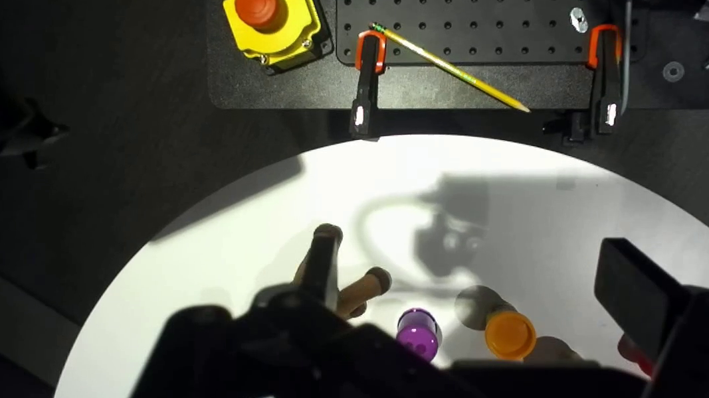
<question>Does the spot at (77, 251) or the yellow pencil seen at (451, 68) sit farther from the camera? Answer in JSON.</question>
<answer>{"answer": "spot at (77, 251)"}</answer>
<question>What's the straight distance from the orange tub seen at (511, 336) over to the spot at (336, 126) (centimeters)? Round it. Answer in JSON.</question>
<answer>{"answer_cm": 91}</answer>
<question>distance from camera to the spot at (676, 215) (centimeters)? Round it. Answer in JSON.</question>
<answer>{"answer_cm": 51}</answer>
